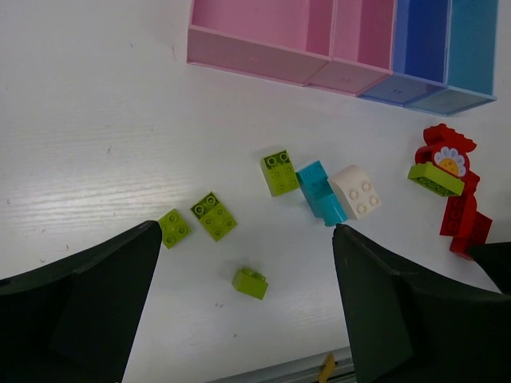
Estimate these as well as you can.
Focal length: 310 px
Q1. Viewing the camera frame through a mirror by mistake, on which side of the gripper would the small red plastic brick at [460, 245] seem to be, right or left?
A1. Left.

Q2. The arm sets a ruler down so it separates the small red plastic brick at [460, 245] from the small lime brick at [174, 227]. Which side of the ruler is the small red plastic brick at [460, 245] on in the image, right or left?
A2. Right.

Q3. Which side of the frame, left or right, is free of the periwinkle bin at [419, 53]?
A3. Left.

